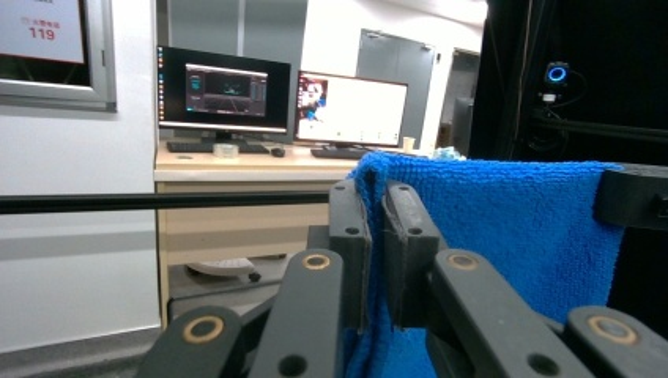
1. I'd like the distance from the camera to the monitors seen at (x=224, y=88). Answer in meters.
1.58 m
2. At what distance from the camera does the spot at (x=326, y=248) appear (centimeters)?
8 cm
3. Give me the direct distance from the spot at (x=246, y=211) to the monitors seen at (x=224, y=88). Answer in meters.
0.60 m
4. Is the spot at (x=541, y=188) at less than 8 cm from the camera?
no
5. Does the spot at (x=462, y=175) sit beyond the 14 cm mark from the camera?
no
